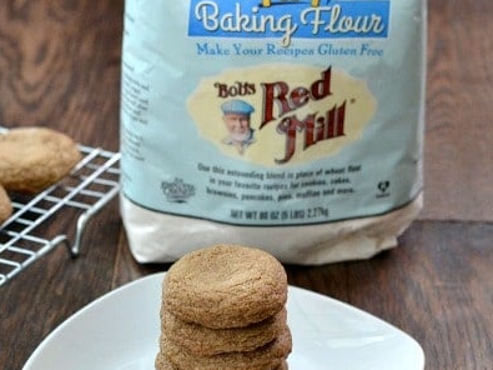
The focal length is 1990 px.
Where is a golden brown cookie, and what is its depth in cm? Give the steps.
Pixel: (230, 359)
Endpoints: (171, 361), (286, 356)
Span in pixels = √((286 - 171)² + (361 - 356)²) = 115 px
True span ≈ 5.9 cm
Depth = focal length · true span / span in pixels = 1990 · 5.9 / 115 = 102.1 cm
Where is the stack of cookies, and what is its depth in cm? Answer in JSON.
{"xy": [225, 339], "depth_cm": 101.5}
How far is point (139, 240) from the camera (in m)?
1.20
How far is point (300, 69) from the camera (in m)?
1.15
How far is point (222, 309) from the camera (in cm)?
100.4
